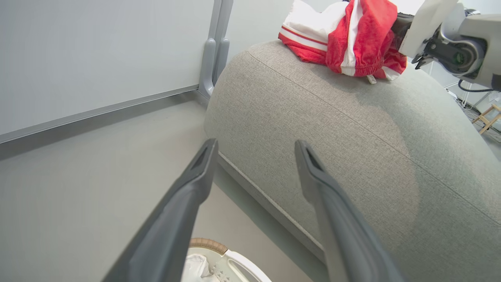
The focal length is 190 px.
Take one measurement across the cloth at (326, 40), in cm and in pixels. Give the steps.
Physical span ≈ 17.9 cm
Edges: (281, 40), (393, 40)
Span in pixels = 393 − 281 = 112 px
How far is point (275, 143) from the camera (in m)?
0.321
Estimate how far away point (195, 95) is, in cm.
73.9
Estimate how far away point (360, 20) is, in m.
0.263
